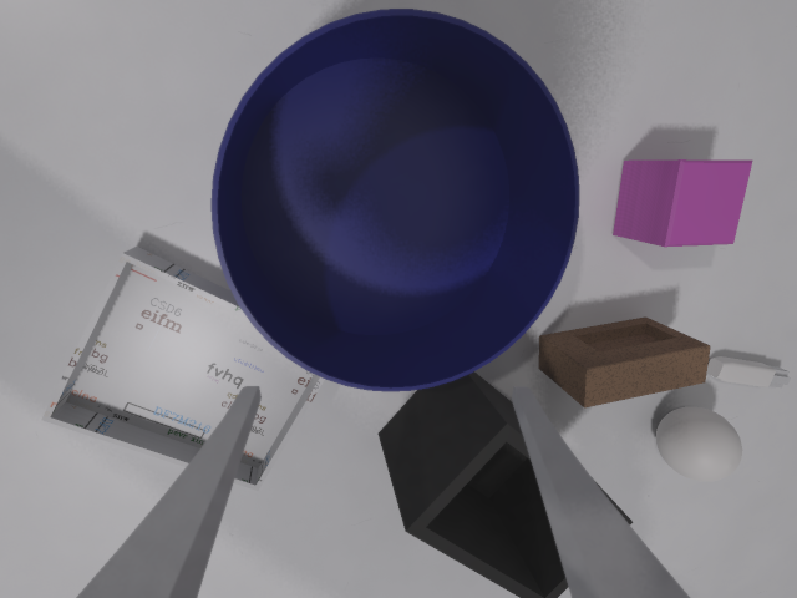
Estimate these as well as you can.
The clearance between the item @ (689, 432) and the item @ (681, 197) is 4 in.
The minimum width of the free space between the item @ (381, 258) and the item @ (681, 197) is 2 in.
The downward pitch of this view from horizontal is 69 deg.
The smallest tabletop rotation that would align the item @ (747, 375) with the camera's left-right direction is 13 deg.
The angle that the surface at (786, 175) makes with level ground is 0 deg.
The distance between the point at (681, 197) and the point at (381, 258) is 5 in.
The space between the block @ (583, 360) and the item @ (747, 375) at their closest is 2 in.
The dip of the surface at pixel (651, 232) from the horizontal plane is 90 deg.
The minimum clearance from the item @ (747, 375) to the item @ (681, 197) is 4 in.
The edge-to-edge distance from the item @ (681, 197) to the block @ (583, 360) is 2 in.
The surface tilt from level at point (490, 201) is 0 deg.
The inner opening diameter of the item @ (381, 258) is 5 in.
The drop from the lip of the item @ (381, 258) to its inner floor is 2 in.
